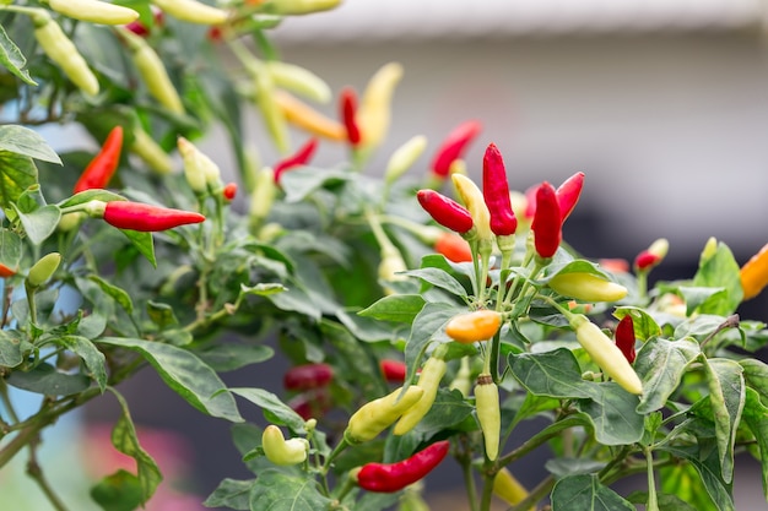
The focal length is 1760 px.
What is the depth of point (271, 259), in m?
0.793
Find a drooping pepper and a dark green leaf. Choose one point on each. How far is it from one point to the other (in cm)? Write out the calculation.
Drooping pepper: pixel (401, 469), depth ~ 70.6 cm
Dark green leaf: pixel (184, 375), depth ~ 70.8 cm
Difference across the image ~ 9.5 cm
Depth difference = 70.8 - 70.6 = 0.2 cm
Total distance = sqrt(difference across the image**2 + depth difference**2) = sqrt(9.5**2 + 0.2**2) = 9.5 cm
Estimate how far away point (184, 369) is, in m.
0.713
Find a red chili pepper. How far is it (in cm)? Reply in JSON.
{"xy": [147, 216], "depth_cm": 68.8}
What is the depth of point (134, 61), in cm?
87.4
